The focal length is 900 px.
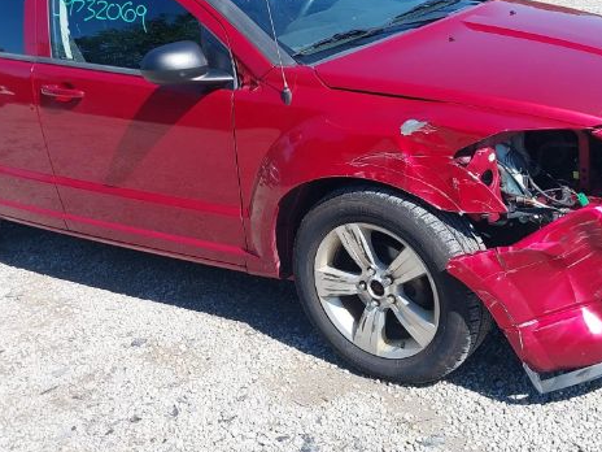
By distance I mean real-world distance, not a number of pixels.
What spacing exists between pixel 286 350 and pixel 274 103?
1.17 m

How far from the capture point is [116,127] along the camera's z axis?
13.9 feet

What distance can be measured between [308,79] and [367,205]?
59cm

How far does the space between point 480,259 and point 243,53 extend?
1.34 m

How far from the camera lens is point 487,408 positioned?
11.6 feet

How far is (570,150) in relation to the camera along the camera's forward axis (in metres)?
3.51

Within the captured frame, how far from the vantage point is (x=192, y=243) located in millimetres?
4216

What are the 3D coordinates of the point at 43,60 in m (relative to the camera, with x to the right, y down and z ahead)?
(-1.30, -0.84, 4.49)

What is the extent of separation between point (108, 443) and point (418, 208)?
5.07 feet

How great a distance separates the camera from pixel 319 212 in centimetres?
360

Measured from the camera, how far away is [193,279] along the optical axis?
16.3 feet

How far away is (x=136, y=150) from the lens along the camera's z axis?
4203 millimetres

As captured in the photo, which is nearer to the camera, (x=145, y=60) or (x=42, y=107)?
(x=145, y=60)

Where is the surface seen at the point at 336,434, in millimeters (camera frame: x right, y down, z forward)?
(136, 798, 3491)

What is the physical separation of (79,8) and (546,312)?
8.81ft

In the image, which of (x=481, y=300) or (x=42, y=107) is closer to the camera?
(x=481, y=300)

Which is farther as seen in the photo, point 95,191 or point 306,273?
point 95,191

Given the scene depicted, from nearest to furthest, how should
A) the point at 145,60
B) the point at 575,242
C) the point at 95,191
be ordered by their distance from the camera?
1. the point at 575,242
2. the point at 145,60
3. the point at 95,191

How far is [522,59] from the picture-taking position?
356 centimetres

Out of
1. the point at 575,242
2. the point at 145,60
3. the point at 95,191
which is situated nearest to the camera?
the point at 575,242

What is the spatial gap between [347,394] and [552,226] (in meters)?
1.14

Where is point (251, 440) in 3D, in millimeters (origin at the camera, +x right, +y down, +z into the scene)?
(-195, 832, 3525)

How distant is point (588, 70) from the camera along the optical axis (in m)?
3.45
